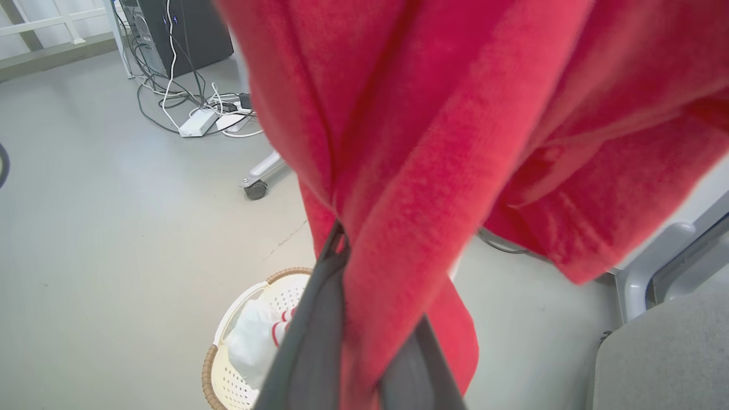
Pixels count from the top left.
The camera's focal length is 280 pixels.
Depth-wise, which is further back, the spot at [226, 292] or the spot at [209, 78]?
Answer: the spot at [209, 78]
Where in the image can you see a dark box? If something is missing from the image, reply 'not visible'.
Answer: [182, 35]
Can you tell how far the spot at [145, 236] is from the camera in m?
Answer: approximately 0.723 metres
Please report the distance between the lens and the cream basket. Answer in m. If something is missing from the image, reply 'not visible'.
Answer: approximately 0.372 metres
